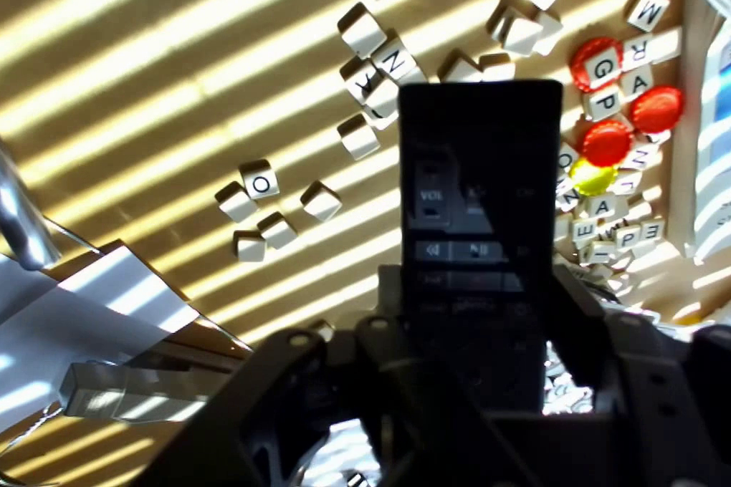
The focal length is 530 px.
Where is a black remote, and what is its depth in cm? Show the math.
Position in the image: (477, 127)
Edge pixels: (403, 246), (551, 246)
Size in the image = 551 - 403 = 148 px
Physical size: about 4.1 cm
Depth = focal length * physical size / size in the image = 530 * 4.1 / 148 = 14.7 cm
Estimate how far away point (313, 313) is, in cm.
41.2
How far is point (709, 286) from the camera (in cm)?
48.0
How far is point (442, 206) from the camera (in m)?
0.15
